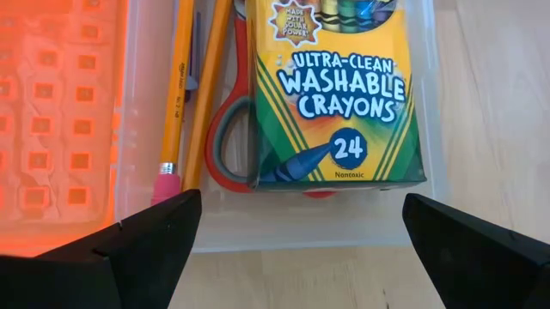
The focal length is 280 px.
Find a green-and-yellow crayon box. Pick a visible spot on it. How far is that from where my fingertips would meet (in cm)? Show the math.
Where the fingertips would meet: at (303, 205), depth ≈ 11.0 cm
Green-and-yellow crayon box: at (335, 124), depth ≈ 10.7 cm
Ahead = object depth - fingertip depth = 10.7 - 11.0 = -0.3 cm
Right of the fingertips ≈ 1.2 cm
Down from the fingertips ≈ -3.2 cm
Straight-line distance = √(ahead² + right² + down²) = √((-0.3)² + 1.2² + (-3.2)²) = 3.4 cm
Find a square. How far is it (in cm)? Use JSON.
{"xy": [79, 157], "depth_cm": 13.7}
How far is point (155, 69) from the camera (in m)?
0.139
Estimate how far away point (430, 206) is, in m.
0.091
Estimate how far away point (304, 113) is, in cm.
10.6
